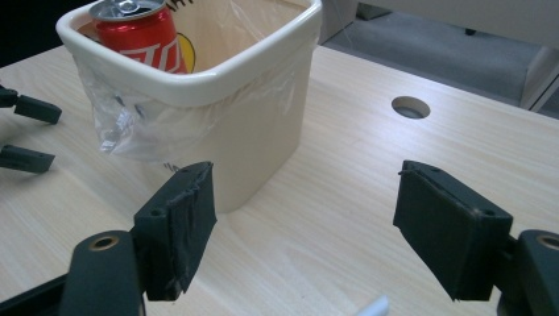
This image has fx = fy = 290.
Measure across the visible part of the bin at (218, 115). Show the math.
Actual size ≈ 17.9 cm
Edges: (92, 105), (303, 105)
Apparent size = 303 - 92 = 211 px
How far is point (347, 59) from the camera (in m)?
0.463
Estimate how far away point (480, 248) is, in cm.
6.7
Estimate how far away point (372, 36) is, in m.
1.924
